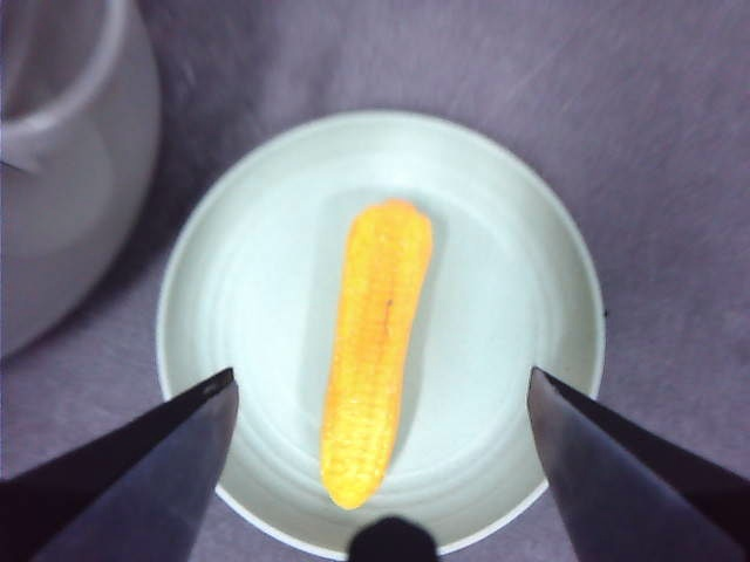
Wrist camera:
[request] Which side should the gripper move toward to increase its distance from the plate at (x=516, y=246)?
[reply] left
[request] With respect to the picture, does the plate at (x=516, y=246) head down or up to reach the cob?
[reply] down
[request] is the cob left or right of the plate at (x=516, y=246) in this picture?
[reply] left
